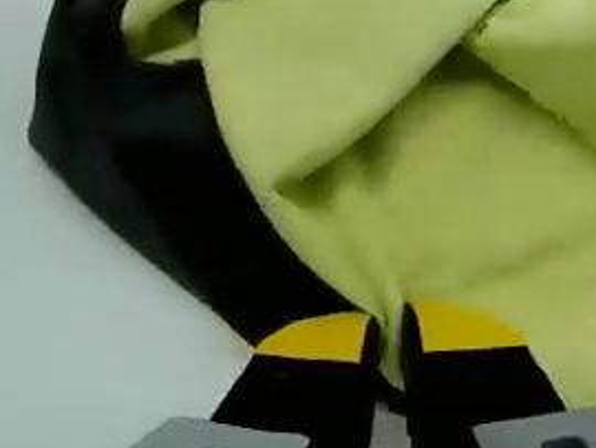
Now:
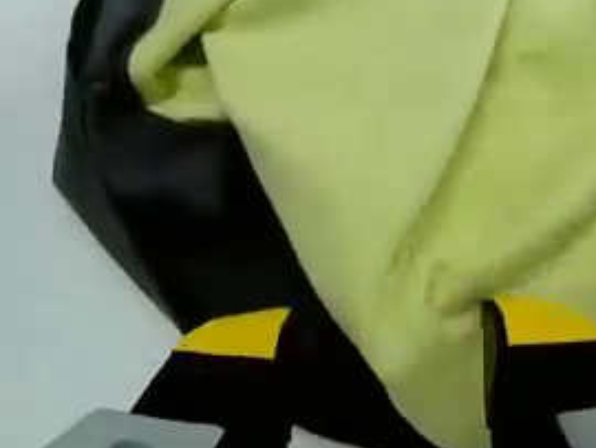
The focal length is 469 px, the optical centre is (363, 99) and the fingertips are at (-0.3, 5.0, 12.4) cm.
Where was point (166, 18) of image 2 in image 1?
out of view
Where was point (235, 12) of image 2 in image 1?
out of view
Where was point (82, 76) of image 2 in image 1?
[72, 13]
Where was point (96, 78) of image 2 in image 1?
[85, 19]
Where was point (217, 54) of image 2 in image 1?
[210, 22]
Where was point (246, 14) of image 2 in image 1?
out of view
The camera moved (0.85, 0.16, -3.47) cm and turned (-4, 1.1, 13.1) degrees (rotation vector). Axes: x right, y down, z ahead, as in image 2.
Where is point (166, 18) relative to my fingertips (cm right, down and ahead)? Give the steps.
Same point in image 1: out of view, so can't triangulate
Estimated depth ≈ 19.5 cm
Right of the camera ≈ -8.8 cm
Down from the camera ≈ -3.6 cm
From the fingertips = (right, down, depth) - fingertips = (-8.8, -3.6, 19.5) - (-0.3, 5.0, 12.4) = (-8.5, -8.6, 7.1) cm
Would closing now pinch that exact spot? no
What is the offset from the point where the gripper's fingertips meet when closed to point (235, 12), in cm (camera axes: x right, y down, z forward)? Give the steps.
Same point in image 1: out of view, so can't triangulate
Estimated depth ≈ 18.7 cm
Right of the camera ≈ -5.3 cm
Down from the camera ≈ -3.6 cm
From the fingertips = (right, down, depth) - fingertips = (-5.3, -3.6, 18.7) - (-0.3, 5.0, 12.4) = (-5.0, -8.6, 6.3) cm
Would closing now pinch that exact spot? no
